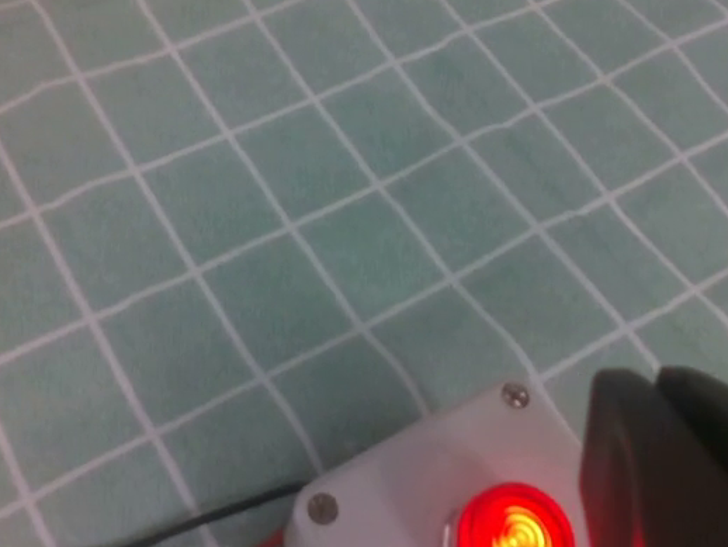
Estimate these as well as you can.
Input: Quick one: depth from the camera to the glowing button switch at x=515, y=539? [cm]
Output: 18.1 cm
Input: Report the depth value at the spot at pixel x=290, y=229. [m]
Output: 0.301 m
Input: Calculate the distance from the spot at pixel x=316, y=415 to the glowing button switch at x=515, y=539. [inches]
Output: 3.9 in
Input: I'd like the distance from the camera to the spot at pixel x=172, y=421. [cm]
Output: 26.0 cm
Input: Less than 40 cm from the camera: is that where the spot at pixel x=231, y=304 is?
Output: yes
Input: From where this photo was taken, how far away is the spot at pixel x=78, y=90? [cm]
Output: 31.8 cm
